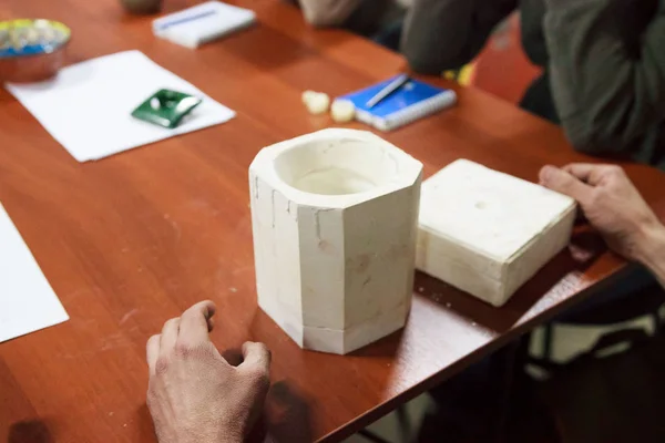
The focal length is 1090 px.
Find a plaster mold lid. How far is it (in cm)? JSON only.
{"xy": [489, 229], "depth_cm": 129.3}
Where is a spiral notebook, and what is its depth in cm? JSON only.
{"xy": [400, 103], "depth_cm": 165.1}
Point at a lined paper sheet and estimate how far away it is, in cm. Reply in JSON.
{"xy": [110, 104], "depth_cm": 167.1}
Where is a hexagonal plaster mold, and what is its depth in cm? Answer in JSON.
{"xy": [336, 237], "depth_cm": 114.9}
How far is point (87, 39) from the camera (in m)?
1.903
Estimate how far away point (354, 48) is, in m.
1.873
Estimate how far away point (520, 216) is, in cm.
131.6
